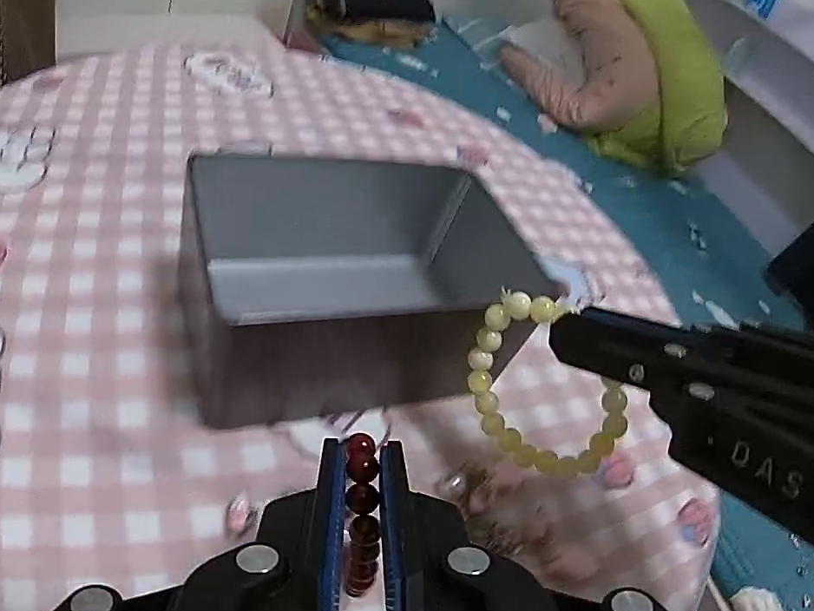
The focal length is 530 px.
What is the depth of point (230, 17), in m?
1.339
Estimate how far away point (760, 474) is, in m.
0.082
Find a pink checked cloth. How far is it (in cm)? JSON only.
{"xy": [1, 438], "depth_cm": 16.9}
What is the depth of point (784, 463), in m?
0.077
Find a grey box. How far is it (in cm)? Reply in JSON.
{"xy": [338, 285], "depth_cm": 27.4}
